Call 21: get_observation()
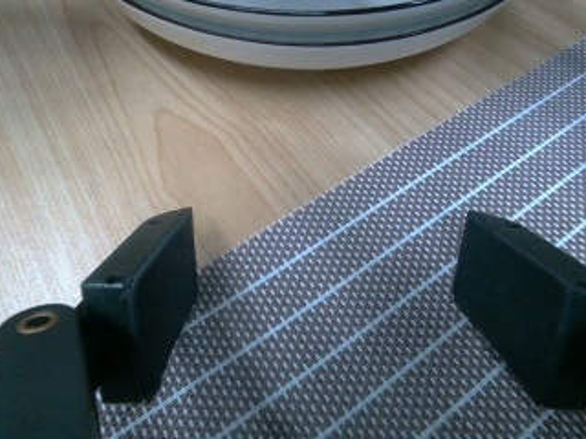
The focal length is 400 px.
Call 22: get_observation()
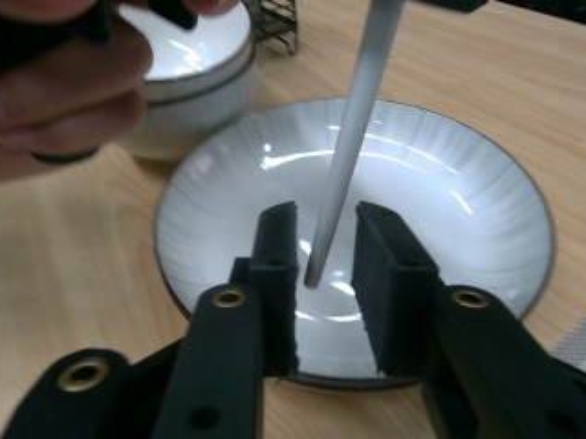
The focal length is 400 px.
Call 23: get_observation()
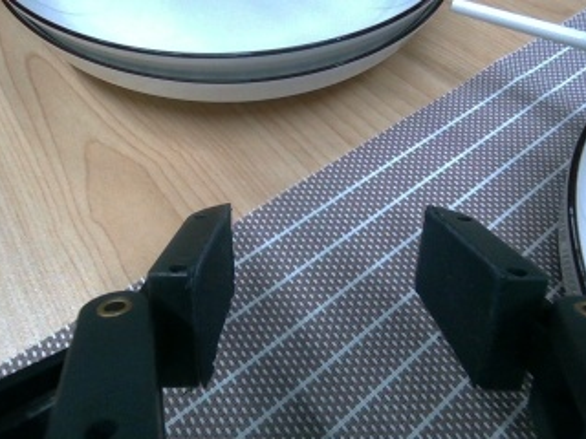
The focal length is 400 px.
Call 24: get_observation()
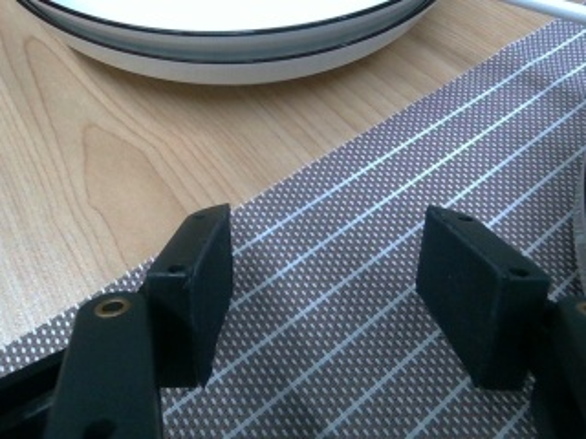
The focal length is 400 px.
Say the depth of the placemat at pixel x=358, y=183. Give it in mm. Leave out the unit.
129
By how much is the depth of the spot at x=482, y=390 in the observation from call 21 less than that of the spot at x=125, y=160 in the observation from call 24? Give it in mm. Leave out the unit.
37
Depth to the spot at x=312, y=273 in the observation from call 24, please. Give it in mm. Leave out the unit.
113
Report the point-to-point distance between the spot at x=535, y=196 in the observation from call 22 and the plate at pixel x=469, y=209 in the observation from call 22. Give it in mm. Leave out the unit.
33
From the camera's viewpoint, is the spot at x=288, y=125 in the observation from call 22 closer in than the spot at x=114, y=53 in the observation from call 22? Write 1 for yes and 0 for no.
0
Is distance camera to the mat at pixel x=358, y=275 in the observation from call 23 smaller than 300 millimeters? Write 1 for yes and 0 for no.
1
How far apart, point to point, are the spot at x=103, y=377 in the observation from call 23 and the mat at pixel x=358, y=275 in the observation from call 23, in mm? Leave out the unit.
82
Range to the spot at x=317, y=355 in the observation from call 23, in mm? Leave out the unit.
107
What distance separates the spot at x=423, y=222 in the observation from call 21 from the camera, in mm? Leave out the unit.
115
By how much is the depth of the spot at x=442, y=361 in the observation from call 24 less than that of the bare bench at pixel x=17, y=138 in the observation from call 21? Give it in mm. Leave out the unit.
27
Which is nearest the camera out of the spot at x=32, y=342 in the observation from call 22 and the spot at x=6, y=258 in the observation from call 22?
spot at x=32, y=342 in the observation from call 22
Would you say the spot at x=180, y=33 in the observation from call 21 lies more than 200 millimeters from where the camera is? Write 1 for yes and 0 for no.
0
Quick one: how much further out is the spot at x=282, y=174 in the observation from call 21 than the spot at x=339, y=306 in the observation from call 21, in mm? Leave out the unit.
20
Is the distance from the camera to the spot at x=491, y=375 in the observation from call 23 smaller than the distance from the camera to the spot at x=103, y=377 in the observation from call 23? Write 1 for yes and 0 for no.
0
